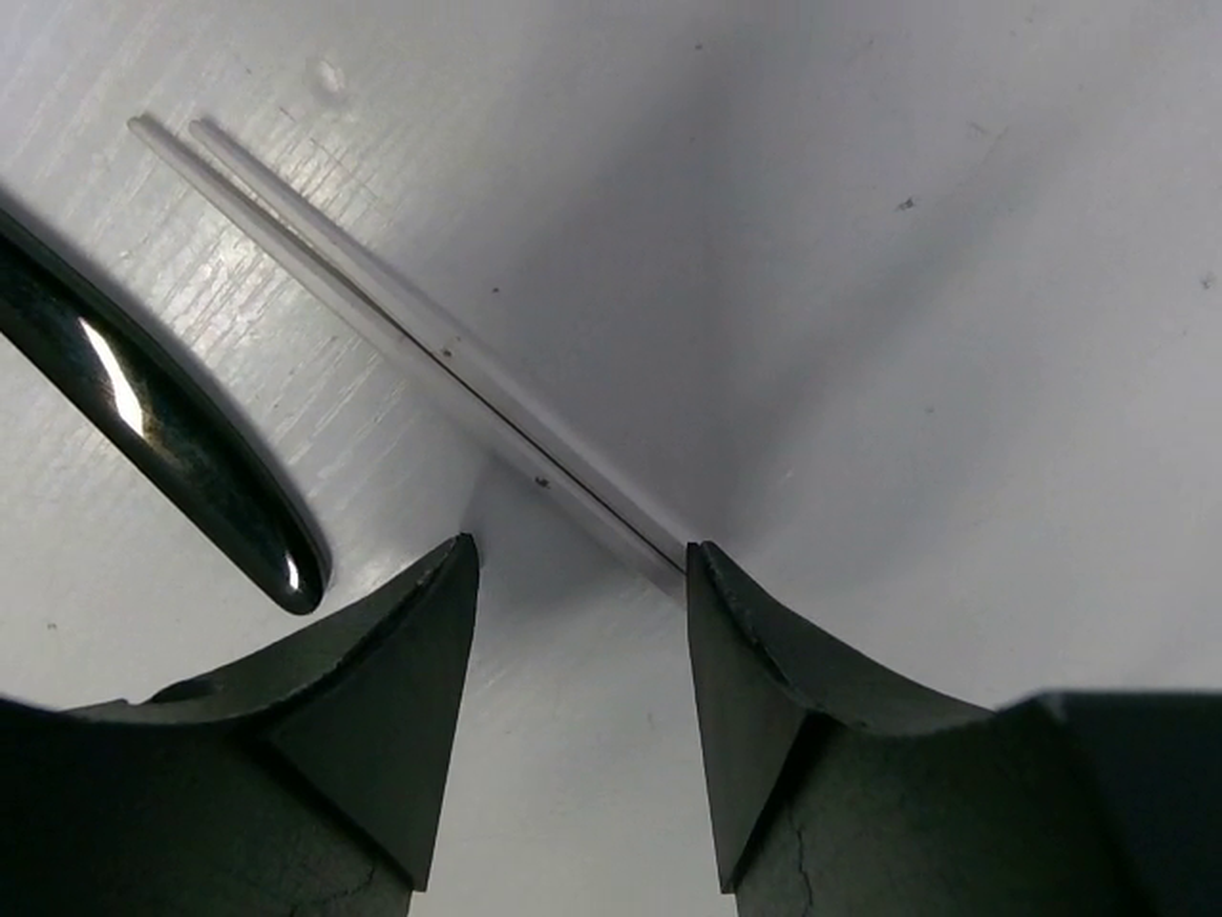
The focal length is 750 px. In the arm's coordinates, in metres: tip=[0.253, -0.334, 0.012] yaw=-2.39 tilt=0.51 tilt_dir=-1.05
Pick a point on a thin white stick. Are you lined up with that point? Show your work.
Thin white stick: at (367, 319)
Spot straight below the gripper: (577, 543)
Error right in the image ≈ -0.036 m
Error up in the image ≈ 0.047 m
Image right, in the arm's axes = (cos(yaw), sin(yaw)) = (cos(-2.39), sin(-2.39)) = (-0.731, -0.683)
Image up, in the arm's axes = (-sin(yaw), cos(yaw)) = (0.683, -0.731)
Move = error right · image right + error up · image up = -0.036 · (-0.731, -0.683) + 0.047 · (0.683, -0.731) = (0.058, -0.010) m
New position = tip + move = (0.253, -0.334) + (0.058, -0.010) = (0.311, -0.344) m
Distance to move = √(0.058² + (-0.010)²) = 0.059 m
Lined up (within 0.02 m)? 0.059 ≥ 0.02, so no
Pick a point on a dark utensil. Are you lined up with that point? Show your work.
Dark utensil: at (100, 358)
Spot straight below the gripper: (577, 543)
Error right in the image ≈ -0.079 m
Error up in the image ≈ 0.042 m
Image right, in the arm's axes = (cos(yaw), sin(yaw)) = (cos(-2.39), sin(-2.39)) = (-0.731, -0.683)
Image up, in the arm's axes = (-sin(yaw), cos(yaw)) = (0.683, -0.731)
Move = error right · image right + error up · image up = -0.079 · (-0.731, -0.683) + 0.042 · (0.683, -0.731) = (0.086, 0.023) m
New position = tip + move = (0.253, -0.334) + (0.086, 0.023) = (0.339, -0.311) m
Distance to move = √(0.086² + 0.023²) = 0.089 m
Lined up (within 0.02 m)? 0.089 ≥ 0.02, so no
